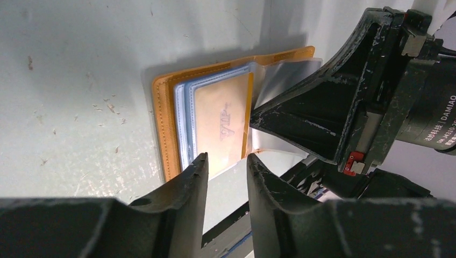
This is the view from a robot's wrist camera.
### Does the gripper overshoot the credit card at [221, 121] with its fingertips when it advances 2 centimeters in its pointing direction?
A. No B. Yes
A

### Keeping the gripper fixed, which way in the image must the card holder at [161, 127] be moved to line up with it: left or right?
A. right B. left
A

